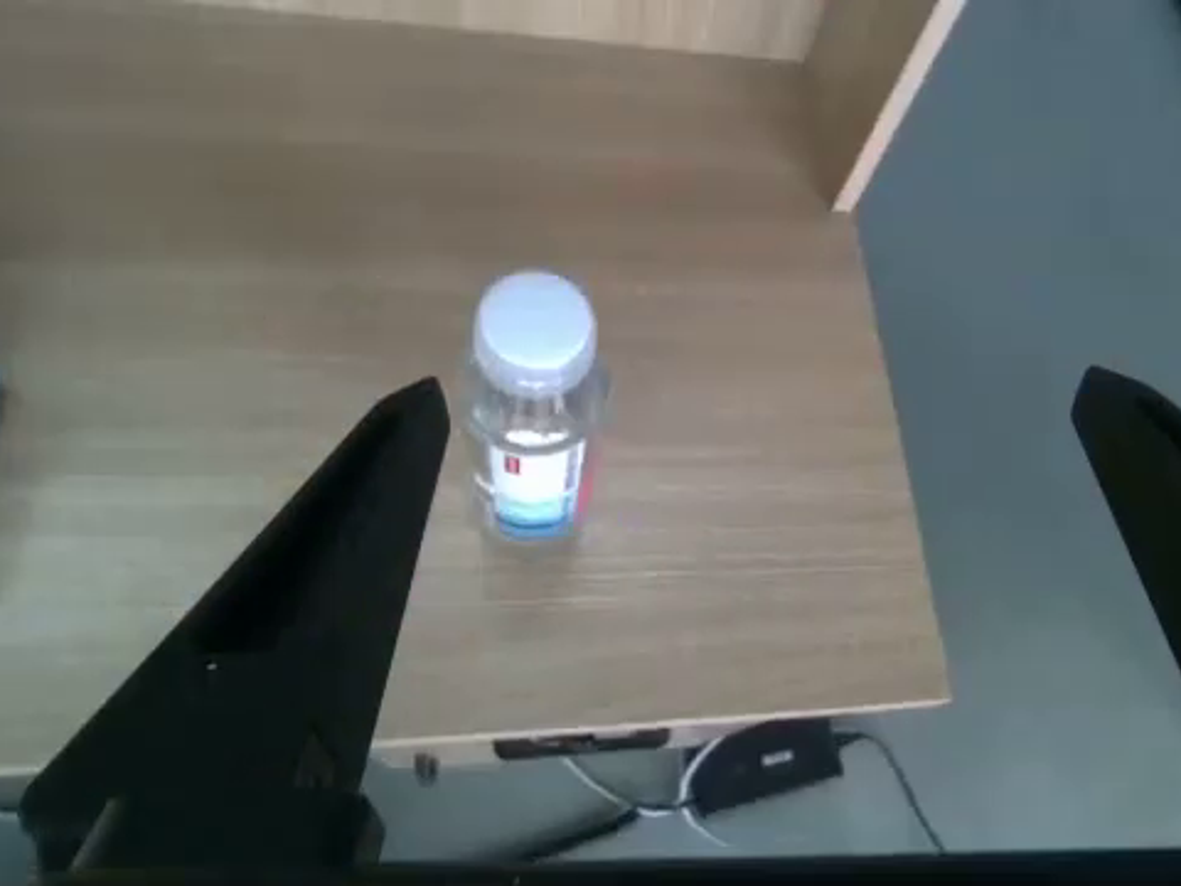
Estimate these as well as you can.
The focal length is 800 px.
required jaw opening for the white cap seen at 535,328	1.7 inches
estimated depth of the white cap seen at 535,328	11.5 inches
